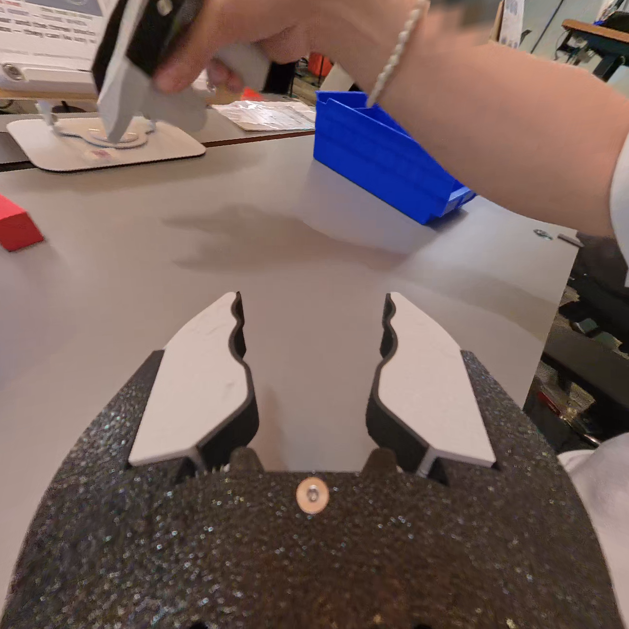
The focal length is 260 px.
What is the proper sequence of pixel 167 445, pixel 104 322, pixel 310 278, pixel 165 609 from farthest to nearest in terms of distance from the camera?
pixel 310 278 > pixel 104 322 > pixel 167 445 > pixel 165 609

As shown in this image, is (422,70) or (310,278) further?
(310,278)

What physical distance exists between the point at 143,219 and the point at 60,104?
2.636 metres

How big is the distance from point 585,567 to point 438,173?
429mm

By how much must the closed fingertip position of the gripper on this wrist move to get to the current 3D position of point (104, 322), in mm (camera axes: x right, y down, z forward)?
(-172, 17, 74)

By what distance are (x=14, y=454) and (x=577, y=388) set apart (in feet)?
1.921

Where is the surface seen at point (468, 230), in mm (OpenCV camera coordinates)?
(267, -145, 456)

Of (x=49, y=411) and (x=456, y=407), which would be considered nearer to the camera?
(x=456, y=407)

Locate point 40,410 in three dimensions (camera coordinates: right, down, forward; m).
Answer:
(-0.177, 0.062, 0.170)

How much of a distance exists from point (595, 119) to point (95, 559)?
33.9 cm

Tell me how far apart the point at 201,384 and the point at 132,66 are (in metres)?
0.205

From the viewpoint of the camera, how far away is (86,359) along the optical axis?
196 millimetres

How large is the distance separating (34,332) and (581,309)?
4.795ft

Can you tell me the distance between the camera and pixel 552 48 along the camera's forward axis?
473.3 cm

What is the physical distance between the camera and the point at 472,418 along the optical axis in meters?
0.067

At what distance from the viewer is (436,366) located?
8.2cm

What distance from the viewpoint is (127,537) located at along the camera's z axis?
0.044 metres

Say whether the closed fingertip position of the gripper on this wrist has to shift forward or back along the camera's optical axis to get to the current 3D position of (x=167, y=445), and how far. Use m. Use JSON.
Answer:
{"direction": "back", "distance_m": 0.082}

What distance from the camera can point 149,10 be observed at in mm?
146

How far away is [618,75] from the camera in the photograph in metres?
4.359

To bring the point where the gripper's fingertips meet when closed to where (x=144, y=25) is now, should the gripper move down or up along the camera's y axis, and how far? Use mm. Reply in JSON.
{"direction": "up", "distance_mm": 153}

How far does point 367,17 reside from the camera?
0.179 meters

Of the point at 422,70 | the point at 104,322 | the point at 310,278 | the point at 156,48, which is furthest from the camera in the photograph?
the point at 310,278

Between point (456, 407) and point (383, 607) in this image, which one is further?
point (456, 407)

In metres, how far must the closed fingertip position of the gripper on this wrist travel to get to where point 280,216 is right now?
0.265

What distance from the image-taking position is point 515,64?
188 mm

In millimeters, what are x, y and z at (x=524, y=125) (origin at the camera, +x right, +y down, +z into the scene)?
(158, -143, 199)
